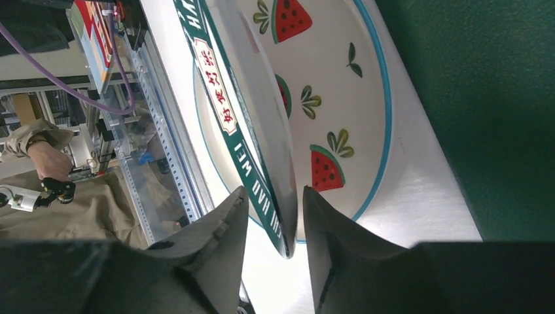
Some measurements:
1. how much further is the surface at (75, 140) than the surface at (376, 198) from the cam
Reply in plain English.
The surface at (75, 140) is more remote from the camera than the surface at (376, 198) by 81.6 cm.
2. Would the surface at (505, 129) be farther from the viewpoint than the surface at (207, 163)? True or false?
False
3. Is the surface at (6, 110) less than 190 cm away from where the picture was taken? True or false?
False
